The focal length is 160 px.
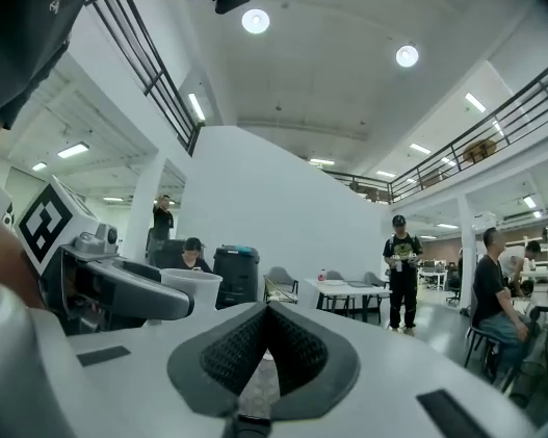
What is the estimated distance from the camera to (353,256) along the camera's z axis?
8.761 ft

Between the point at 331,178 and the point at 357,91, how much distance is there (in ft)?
11.97

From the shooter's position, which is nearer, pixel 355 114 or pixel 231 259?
pixel 231 259

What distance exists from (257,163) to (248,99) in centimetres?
366.7

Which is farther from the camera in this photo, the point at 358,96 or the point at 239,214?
the point at 358,96

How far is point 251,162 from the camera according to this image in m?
2.92

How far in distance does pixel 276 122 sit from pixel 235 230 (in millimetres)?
5138

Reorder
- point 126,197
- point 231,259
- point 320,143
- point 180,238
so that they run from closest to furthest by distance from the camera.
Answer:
point 231,259 → point 180,238 → point 126,197 → point 320,143

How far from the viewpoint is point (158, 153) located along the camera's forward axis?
1.95m

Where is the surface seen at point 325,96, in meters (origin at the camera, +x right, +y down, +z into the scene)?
(1.719, -4.015, 4.322)

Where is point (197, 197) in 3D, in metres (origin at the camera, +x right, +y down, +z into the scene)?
(-1.444, -0.420, 2.763)

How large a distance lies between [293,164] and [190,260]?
2427mm

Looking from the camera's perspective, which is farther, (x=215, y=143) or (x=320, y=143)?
(x=320, y=143)

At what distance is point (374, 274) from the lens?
103.08 inches

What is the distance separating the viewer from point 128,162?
238.1cm

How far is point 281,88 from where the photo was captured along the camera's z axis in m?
4.29

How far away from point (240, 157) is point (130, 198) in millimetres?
4863

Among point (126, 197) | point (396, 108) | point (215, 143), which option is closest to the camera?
point (215, 143)

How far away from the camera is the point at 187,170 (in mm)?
2829

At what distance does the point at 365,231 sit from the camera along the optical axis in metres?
2.79

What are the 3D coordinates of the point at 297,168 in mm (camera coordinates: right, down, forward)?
(461, -980, 2945)

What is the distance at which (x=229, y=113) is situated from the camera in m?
4.70

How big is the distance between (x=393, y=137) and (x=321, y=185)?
4085mm
